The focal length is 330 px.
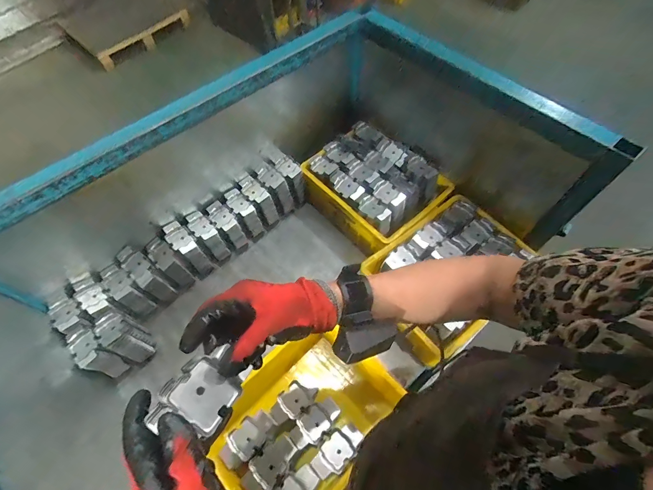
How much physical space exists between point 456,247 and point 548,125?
0.959 ft

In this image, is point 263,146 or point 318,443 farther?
point 263,146

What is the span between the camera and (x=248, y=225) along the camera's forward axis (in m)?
0.898

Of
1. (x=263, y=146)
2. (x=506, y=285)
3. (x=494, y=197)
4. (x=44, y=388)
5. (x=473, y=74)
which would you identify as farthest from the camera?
(x=263, y=146)

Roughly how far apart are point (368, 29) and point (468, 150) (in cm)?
34.9

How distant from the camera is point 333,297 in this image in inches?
13.65

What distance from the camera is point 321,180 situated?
2.861ft

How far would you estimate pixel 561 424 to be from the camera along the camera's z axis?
198 mm

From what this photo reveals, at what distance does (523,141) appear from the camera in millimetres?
658

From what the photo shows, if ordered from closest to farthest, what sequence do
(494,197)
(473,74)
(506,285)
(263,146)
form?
(506,285) → (473,74) → (494,197) → (263,146)

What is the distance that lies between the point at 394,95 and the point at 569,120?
0.412 metres

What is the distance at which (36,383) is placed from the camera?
1.777ft

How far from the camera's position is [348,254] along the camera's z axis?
2.923 feet

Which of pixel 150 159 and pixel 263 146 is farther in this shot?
pixel 263 146

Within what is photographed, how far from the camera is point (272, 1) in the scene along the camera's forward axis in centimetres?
230.9

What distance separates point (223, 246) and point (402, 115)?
596 millimetres

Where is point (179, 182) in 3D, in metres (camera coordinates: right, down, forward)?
(-0.377, -0.159, 0.853)

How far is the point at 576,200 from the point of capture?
2.069ft

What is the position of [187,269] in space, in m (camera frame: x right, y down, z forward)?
(-0.348, 0.061, 0.833)

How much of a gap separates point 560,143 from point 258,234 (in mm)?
715

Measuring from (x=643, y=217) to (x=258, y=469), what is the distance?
2.750 ft

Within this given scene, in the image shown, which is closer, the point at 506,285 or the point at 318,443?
the point at 506,285

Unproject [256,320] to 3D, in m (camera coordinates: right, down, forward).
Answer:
(-0.068, 0.073, 0.322)
